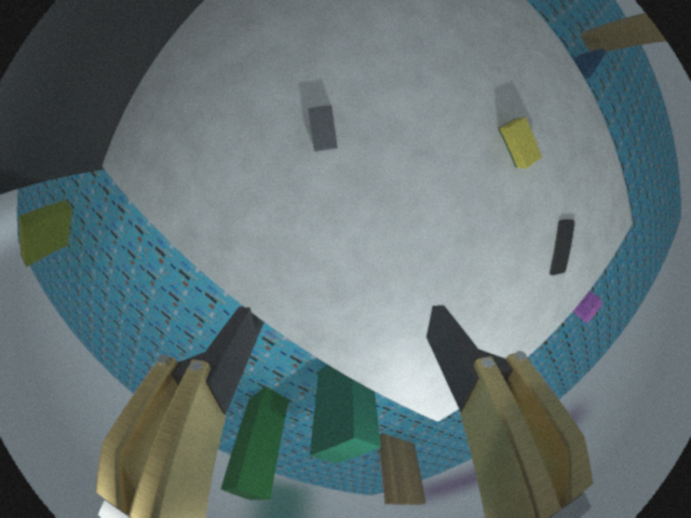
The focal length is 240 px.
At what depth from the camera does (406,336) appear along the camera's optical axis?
0.501 meters

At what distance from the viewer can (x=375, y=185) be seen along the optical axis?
1.266ft

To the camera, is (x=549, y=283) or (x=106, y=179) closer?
(x=549, y=283)

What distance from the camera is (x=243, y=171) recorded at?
37.4 centimetres

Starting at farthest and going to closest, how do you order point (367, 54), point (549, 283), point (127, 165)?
point (549, 283)
point (127, 165)
point (367, 54)

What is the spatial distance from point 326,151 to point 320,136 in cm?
3.4

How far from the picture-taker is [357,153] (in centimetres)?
36.7

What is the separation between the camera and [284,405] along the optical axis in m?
1.871

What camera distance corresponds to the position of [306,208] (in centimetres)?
40.0

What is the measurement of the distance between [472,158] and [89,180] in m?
2.665

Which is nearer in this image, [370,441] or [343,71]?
[343,71]

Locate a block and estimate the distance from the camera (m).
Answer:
(323,127), 0.330 m

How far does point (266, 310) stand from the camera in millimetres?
475

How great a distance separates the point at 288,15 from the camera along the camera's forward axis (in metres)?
0.264

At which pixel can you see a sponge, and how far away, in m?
[520,142], 0.316 m

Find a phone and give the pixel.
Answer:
(561,246)

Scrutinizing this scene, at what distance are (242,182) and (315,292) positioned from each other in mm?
246

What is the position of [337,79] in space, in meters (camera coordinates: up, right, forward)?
(0.294, -0.013, 0.319)

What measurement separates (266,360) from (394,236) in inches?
69.79

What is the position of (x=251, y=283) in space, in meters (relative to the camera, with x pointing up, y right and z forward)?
(-0.048, -0.187, 0.452)
